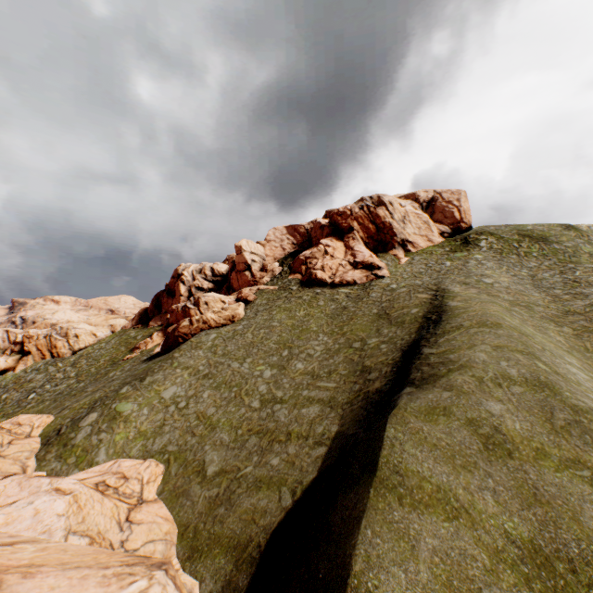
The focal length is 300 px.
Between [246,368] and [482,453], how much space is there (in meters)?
21.4

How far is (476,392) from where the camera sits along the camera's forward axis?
1274 centimetres

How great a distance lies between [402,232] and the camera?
162ft

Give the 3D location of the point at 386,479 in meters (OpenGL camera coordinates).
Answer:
(2.97, -6.01, -9.74)

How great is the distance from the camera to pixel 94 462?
20750 millimetres

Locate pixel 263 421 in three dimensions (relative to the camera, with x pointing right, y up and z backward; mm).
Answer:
(-2382, -9024, -21469)

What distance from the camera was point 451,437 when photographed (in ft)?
35.4

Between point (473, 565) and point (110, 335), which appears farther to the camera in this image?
point (110, 335)

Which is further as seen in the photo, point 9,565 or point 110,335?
point 110,335

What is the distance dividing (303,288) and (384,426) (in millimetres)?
32109

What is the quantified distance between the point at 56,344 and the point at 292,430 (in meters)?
56.1

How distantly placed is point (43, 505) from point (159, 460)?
26.0 feet

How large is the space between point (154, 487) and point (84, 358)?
41652 millimetres

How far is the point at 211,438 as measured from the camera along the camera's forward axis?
2109cm

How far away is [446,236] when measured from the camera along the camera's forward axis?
51031mm

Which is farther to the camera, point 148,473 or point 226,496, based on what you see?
point 148,473

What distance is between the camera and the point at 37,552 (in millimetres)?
9242

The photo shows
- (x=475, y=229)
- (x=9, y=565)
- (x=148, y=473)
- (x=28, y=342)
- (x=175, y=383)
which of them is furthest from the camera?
(x=28, y=342)

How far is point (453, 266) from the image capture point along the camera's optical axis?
3984cm

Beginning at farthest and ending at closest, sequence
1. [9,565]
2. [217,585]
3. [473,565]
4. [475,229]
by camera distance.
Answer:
1. [475,229]
2. [217,585]
3. [9,565]
4. [473,565]

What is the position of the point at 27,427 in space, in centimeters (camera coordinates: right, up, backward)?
(-2357, -1148, -2597)

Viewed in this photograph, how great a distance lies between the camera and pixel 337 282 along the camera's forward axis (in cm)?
4175

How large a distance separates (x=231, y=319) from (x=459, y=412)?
3013 centimetres
